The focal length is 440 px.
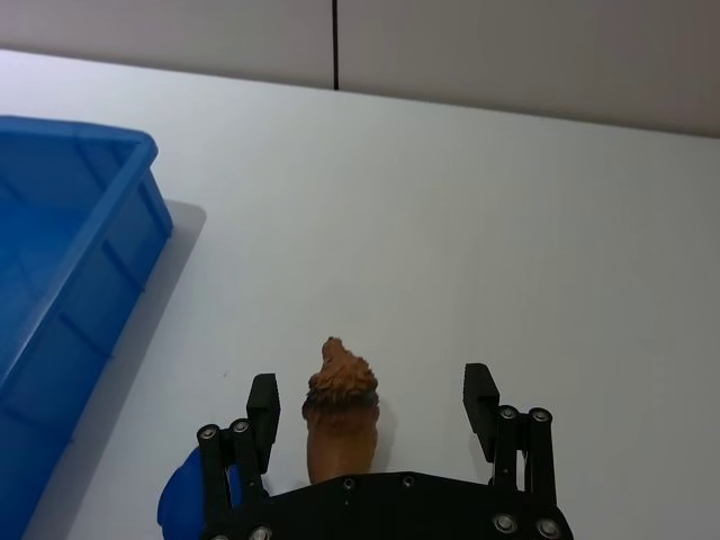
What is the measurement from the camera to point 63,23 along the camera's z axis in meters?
0.41

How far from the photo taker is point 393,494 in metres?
0.11

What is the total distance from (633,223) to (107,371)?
0.37m

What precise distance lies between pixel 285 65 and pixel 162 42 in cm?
11.8

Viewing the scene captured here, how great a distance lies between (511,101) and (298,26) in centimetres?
19.9

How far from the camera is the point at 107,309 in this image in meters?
0.25

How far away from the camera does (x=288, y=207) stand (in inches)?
13.02

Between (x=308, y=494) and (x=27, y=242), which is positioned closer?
(x=308, y=494)

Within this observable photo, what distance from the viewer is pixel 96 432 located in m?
0.23

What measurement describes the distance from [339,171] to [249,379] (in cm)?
17.9

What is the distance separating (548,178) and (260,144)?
23.6 cm

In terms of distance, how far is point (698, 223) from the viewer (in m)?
0.33

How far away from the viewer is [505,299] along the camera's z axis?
286 mm

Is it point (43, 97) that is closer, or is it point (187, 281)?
point (187, 281)

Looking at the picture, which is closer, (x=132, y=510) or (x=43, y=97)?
(x=132, y=510)

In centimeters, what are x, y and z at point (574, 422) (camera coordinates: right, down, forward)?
(11.9, 8.3, 24.1)

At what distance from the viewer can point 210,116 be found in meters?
0.39

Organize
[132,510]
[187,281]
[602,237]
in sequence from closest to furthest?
[132,510]
[187,281]
[602,237]

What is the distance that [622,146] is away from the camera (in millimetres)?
373

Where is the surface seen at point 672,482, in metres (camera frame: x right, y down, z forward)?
(0.161, 0.108, 0.225)

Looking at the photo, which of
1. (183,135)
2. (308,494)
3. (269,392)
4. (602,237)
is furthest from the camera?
(183,135)

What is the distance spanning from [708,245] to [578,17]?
0.19 m

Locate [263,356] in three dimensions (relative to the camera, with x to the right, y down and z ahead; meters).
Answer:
(-0.056, 0.051, 0.262)
